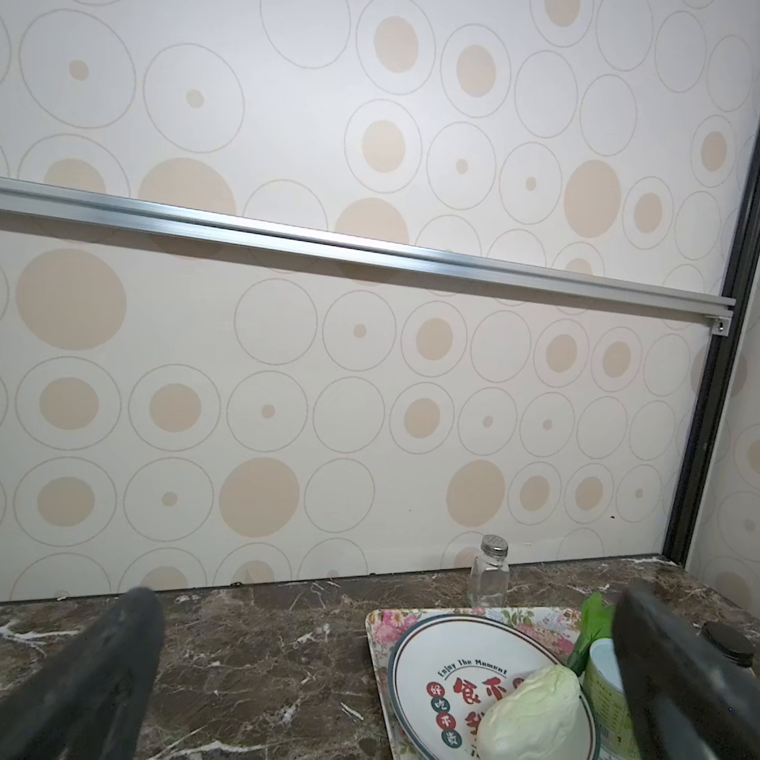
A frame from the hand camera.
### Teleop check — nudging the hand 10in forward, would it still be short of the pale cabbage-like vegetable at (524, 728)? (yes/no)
No

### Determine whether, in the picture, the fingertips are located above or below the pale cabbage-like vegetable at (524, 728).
In the picture, the fingertips are above the pale cabbage-like vegetable at (524, 728).

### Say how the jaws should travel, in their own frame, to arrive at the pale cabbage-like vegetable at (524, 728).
Go 4.6in to the right, 13.3in down and 5.5in forward.

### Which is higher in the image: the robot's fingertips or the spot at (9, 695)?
The robot's fingertips are higher in the image.

